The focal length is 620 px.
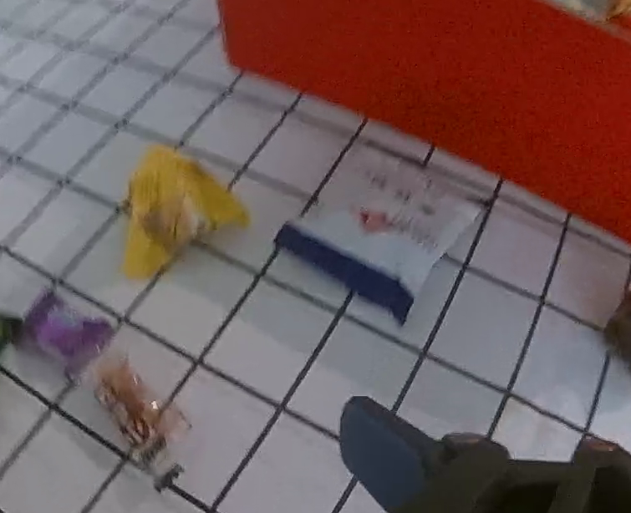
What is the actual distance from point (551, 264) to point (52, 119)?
274mm

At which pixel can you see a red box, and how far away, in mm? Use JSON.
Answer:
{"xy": [471, 81], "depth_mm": 263}

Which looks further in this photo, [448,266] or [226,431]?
[448,266]

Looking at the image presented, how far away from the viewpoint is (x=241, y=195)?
0.293 m

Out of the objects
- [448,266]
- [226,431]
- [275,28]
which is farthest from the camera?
[275,28]

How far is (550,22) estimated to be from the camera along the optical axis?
0.216 metres

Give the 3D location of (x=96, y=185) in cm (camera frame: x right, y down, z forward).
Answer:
(-10.8, -3.6, 29.5)

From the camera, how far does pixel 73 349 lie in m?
0.236

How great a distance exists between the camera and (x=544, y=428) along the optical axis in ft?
0.761

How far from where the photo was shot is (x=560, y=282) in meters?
0.271

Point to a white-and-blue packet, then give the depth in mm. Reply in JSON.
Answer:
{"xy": [372, 240], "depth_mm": 258}

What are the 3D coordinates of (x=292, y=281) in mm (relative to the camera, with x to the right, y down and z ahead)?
(-10, 11, 267)

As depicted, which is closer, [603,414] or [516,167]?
[603,414]

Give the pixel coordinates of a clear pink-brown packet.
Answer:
(134, 407)

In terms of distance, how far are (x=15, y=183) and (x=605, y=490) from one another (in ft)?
0.989

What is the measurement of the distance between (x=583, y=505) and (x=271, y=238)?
0.712ft

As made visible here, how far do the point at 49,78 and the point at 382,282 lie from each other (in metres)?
0.241

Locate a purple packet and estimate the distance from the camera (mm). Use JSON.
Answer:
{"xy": [66, 332], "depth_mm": 241}

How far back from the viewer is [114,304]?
0.257 meters

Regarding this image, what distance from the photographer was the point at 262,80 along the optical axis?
13.45 inches

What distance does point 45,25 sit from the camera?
0.379 metres

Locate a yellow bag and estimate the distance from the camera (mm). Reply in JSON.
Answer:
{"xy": [175, 208], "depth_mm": 247}
